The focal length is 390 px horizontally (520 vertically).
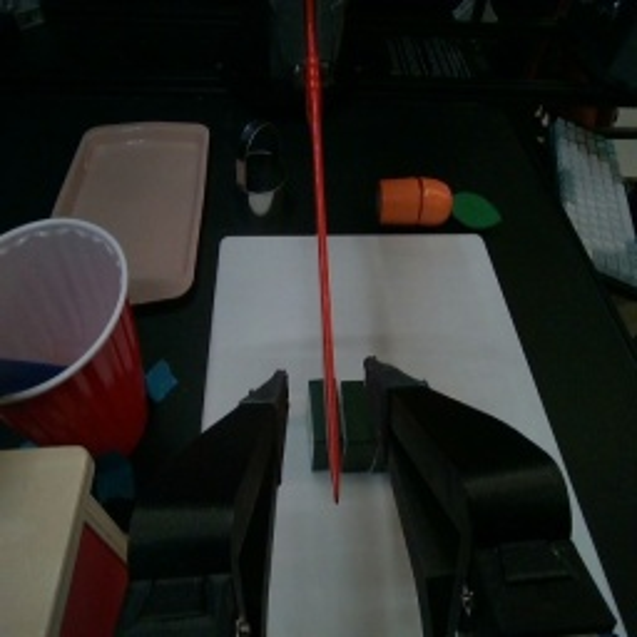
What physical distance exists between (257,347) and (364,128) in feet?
1.004

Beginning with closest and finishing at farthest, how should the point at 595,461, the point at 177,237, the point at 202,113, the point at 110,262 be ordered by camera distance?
the point at 110,262, the point at 595,461, the point at 177,237, the point at 202,113

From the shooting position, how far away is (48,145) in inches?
18.72

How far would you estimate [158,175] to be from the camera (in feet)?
1.488

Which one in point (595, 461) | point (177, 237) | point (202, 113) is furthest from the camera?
point (202, 113)

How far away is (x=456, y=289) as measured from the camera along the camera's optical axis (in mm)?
390

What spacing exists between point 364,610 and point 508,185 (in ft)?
1.360

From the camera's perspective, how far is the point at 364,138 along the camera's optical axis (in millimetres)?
512

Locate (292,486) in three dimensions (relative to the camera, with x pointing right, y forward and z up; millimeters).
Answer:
(-20, 281, -88)

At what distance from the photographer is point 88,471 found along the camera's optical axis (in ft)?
0.564

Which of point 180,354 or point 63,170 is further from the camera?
point 63,170

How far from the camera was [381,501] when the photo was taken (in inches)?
10.88

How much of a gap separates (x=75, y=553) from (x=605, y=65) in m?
0.669

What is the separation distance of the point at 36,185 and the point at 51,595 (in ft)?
1.387

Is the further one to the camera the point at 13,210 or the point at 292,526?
the point at 13,210

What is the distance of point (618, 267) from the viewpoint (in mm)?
528

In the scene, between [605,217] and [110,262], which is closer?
[110,262]

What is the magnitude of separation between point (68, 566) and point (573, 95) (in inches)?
26.19

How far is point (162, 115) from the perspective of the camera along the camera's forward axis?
51.8cm

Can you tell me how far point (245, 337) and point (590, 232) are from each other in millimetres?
515

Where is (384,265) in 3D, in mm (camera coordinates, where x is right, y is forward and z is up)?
(68, 402, 47)

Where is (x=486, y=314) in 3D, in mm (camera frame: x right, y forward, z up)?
(165, 376, 8)

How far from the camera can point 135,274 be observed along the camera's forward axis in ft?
1.245
